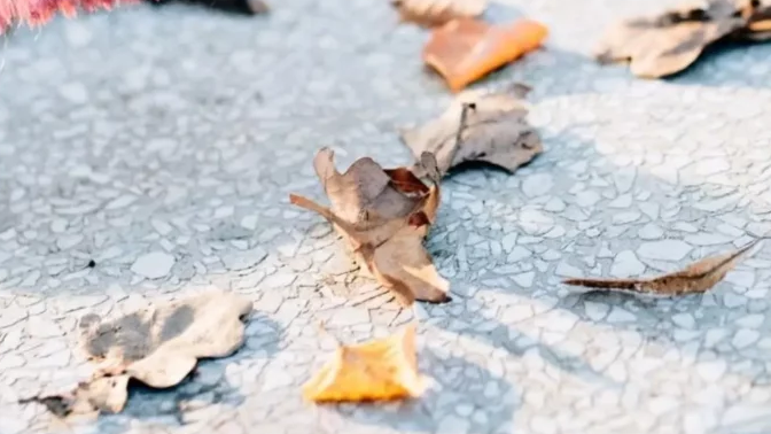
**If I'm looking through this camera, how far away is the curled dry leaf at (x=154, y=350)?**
The depth is 64.5 centimeters.

